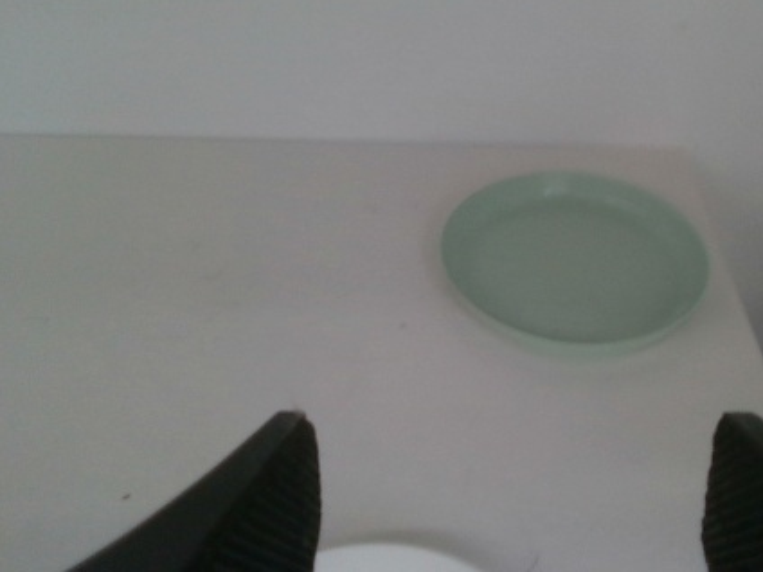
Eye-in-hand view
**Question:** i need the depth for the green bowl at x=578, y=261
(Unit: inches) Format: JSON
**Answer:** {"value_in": 23.1}

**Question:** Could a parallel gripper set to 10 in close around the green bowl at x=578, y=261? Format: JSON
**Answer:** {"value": true}

